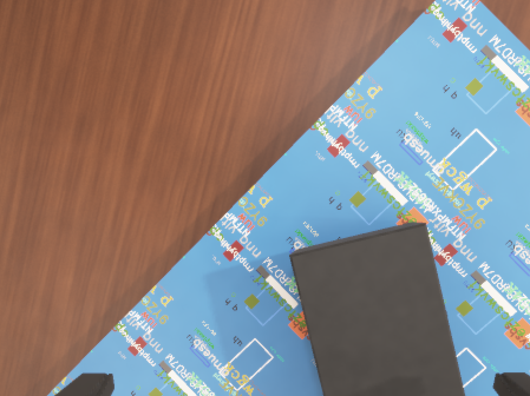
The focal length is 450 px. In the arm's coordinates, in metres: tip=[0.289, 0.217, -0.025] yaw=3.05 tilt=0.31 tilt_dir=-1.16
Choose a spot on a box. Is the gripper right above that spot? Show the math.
Box: at (383, 345)
Spot straight below the gripper: (316, 330)
Error right in the picture ≈ 0.023 m
Error up in the picture ≈ 0.003 m
Picture right, in the arm's axes = (cos(yaw), sin(yaw)) = (cos(3.05), sin(3.05)) = (-0.996, 0.091)
Picture up, in the arm's axes = (-sin(yaw), cos(yaw)) = (-0.091, -0.996)
Move = error right · picture right + error up · picture up = 0.023 · (-0.996, 0.091) + 0.003 · (-0.091, -0.996) = (-0.023, -0.001) m
New position = tip + move = (0.289, 0.217) + (-0.023, -0.001) = (0.266, 0.216) m
Distance to move = √((-0.023)² + (-0.001)²) = 0.023 m
Lined up (within 0.02 m)? 0.023 ≥ 0.02, so no
